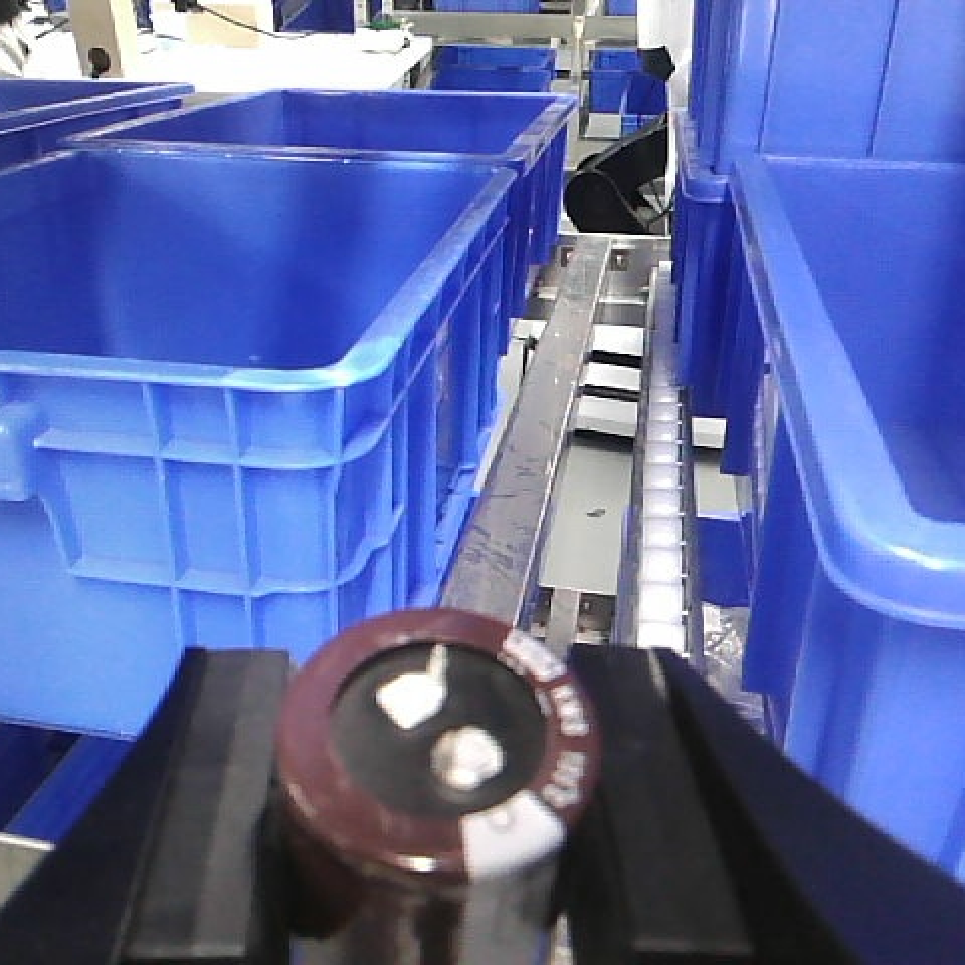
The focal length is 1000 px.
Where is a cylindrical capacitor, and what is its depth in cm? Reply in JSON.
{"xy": [441, 744], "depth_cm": 8.6}
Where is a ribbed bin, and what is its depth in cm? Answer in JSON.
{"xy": [911, 624], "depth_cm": 21.4}
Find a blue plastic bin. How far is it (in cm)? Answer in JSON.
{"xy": [141, 451], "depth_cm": 30.6}
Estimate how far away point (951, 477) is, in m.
0.585
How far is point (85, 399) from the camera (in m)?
0.304
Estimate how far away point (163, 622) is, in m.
0.344
